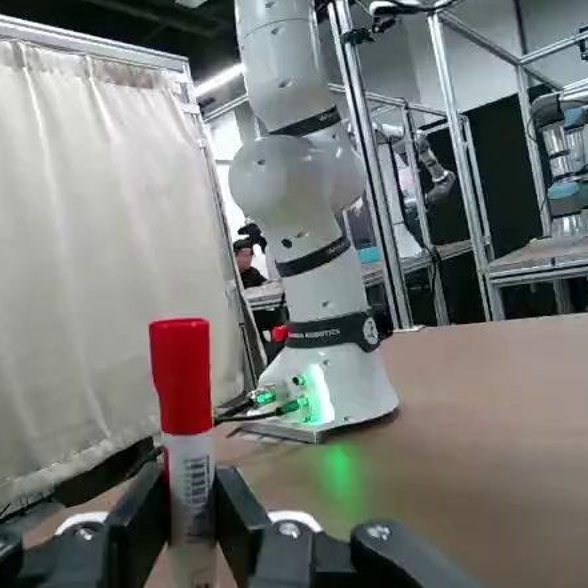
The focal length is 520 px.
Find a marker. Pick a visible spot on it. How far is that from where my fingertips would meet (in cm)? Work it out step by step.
Where the fingertips would meet: at (196, 483), depth ≈ 15.6 cm
Marker: at (179, 340), depth ≈ 13.5 cm
Ahead = object depth - fingertip depth = 13.5 - 15.6 = -2.1 cm
Right of the fingertips ≈ -0.3 cm
Down from the fingertips ≈ -4.5 cm
Distance = √(ahead² + right² + down²) = √((-2.1)² + (-0.3)² + (-4.5)²) = 5.0 cm
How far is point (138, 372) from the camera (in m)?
1.45
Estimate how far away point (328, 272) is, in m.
0.66
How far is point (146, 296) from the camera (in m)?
1.51
